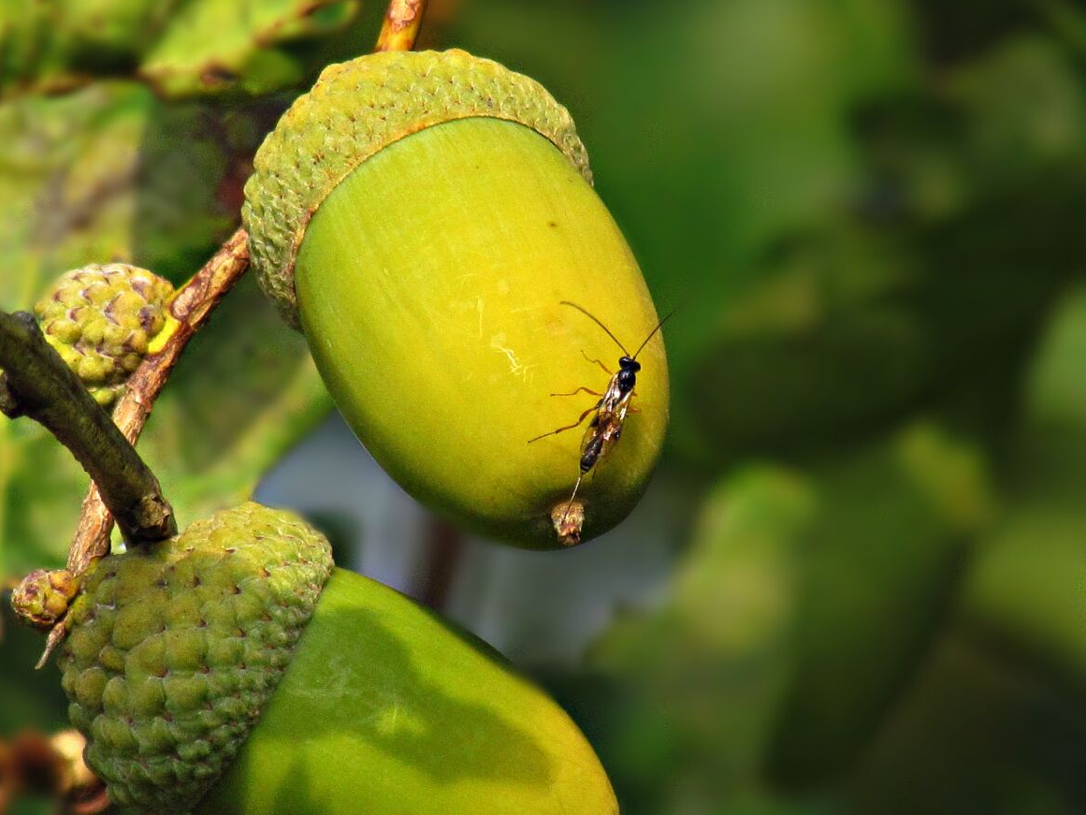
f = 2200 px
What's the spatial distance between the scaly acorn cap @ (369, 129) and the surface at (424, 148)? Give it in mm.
3 mm.
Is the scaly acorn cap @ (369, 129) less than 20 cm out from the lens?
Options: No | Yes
Yes
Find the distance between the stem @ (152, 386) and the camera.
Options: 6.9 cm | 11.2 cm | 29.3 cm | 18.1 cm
11.2 cm
